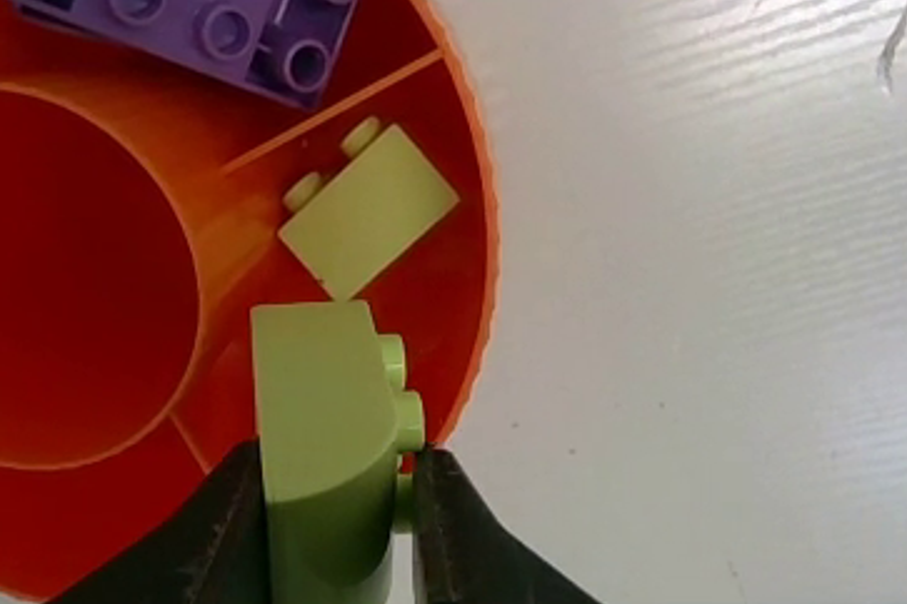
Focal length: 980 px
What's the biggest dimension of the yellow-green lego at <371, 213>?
Approximately 1.2 inches.
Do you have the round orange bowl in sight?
Yes.
